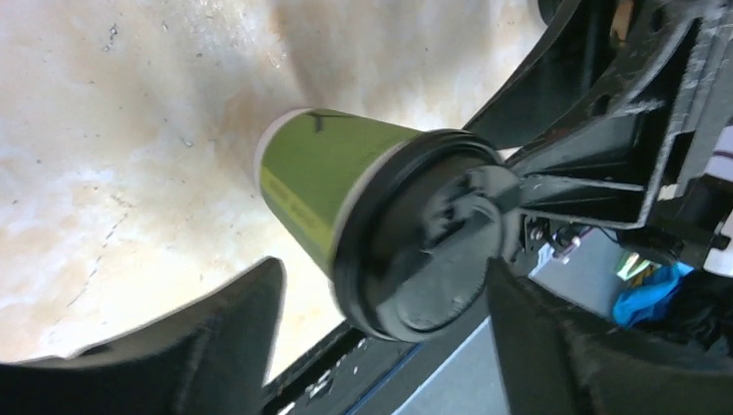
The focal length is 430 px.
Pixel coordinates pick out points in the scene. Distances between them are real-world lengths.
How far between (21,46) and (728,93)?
0.834 ft

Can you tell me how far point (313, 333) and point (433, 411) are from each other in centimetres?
23.7

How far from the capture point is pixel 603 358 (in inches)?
2.62

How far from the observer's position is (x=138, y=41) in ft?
0.587

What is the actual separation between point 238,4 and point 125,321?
164 millimetres

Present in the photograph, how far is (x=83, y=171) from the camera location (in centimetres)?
18.5

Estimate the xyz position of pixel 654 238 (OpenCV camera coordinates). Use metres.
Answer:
(0.265, 0.028, 0.386)

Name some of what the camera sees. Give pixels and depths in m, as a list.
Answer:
- lidded green cup (317,175): 0.175 m

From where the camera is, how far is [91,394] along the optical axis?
51 mm

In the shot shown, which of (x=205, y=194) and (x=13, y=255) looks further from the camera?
(x=205, y=194)

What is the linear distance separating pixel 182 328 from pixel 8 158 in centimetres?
13.5

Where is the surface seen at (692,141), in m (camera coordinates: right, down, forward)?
(0.128, -0.026, 0.163)

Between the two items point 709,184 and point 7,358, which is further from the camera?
point 709,184

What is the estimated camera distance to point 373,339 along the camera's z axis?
359 mm

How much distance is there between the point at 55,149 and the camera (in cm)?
17.6

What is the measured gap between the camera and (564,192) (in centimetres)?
19.6

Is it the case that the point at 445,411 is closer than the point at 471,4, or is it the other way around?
the point at 471,4

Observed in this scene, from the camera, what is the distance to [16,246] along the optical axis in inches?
7.08
